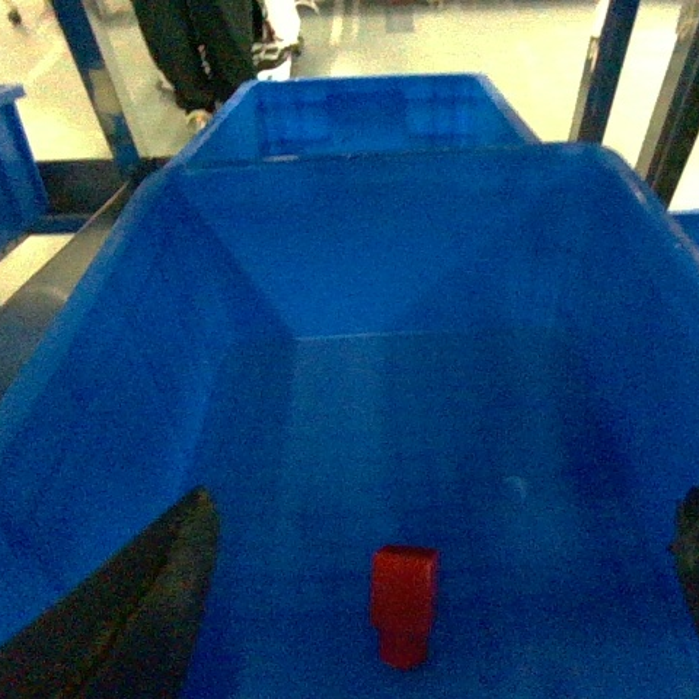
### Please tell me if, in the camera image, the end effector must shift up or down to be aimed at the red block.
down

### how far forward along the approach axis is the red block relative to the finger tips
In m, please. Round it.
0.11 m

